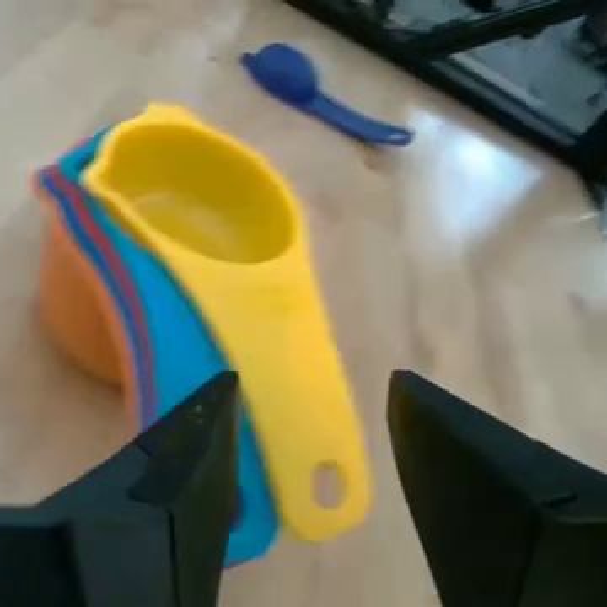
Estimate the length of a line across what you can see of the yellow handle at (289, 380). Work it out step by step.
Physical size: about 6.8 cm
Opposite edges: (245, 277), (352, 527)
Size in the image = sqrt((352 - 245)^2 + (527 - 277)^2) = 272 px
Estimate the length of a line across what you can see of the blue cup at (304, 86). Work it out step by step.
Physical size: about 11.1 cm
Opposite edges: (255, 51), (383, 144)
Size in the image = sqrt((383 - 255)^2 + (144 - 51)^2) = 158 px
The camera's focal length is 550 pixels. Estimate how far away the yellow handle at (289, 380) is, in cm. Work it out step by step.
Distance from the camera = focal length * physical size / size in the image = 550 * 6.8 / 272 = 13.8 cm
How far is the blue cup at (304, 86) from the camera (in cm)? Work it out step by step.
Distance from the camera = focal length * physical size / size in the image = 550 * 11.1 / 158 = 38.6 cm
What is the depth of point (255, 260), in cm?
18.1
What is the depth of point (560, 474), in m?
0.07
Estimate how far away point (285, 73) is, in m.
0.37
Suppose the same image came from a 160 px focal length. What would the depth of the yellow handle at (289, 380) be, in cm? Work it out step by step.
Distance from the camera = focal length * physical size / size in the image = 160 * 6.8 / 272 = 4.0 cm
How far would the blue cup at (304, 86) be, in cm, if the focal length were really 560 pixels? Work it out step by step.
Distance from the camera = focal length * physical size / size in the image = 560 * 11.1 / 158 = 39.3 cm
